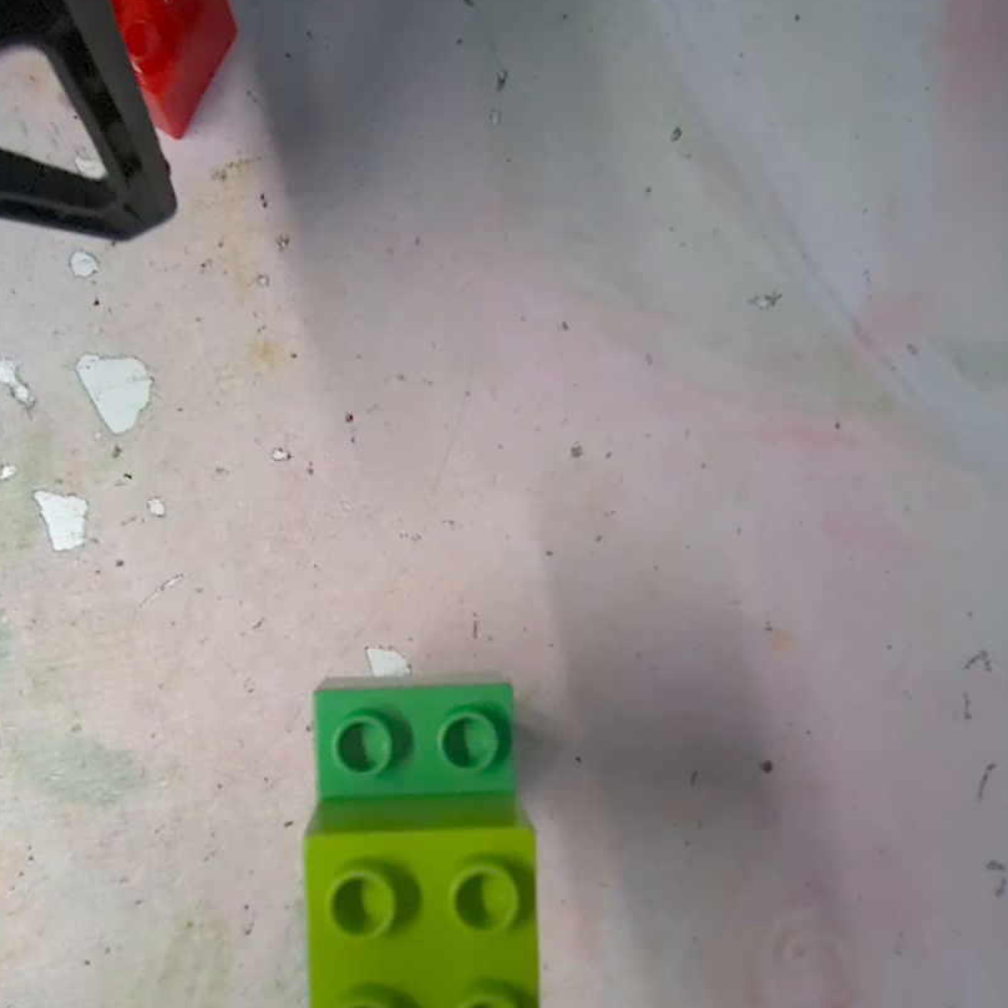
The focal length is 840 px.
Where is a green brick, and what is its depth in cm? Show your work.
Location: (404, 739)
Edge pixels: (315, 740), (512, 734)
Apparent size = sqrt((512 - 315)^2 + (740 - 734)^2) = 197 px
Physical size ≈ 3.0 cm
Depth = focal length * physical size / apparent size = 840 * 3.0 / 197 = 12.8 cm
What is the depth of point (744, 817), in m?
0.23
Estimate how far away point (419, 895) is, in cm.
11.1
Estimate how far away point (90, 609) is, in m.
0.23
